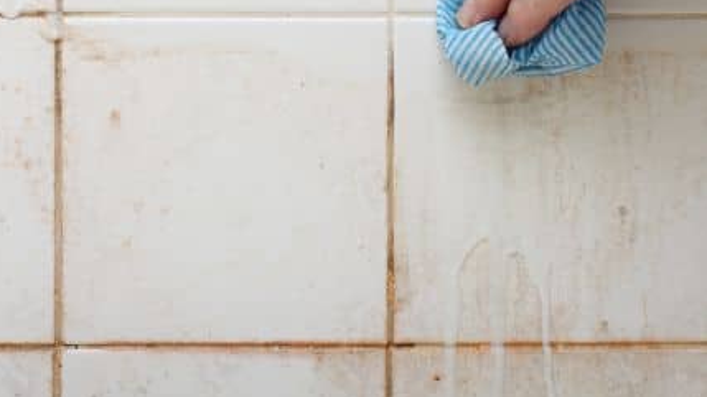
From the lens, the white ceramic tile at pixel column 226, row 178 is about 0.72 metres away.
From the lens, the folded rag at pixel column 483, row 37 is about 0.69 metres away.
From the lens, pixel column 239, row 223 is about 0.72 metres away.
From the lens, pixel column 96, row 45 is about 0.72 metres away.
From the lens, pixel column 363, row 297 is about 0.72 metres away.
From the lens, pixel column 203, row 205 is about 0.72 metres away.
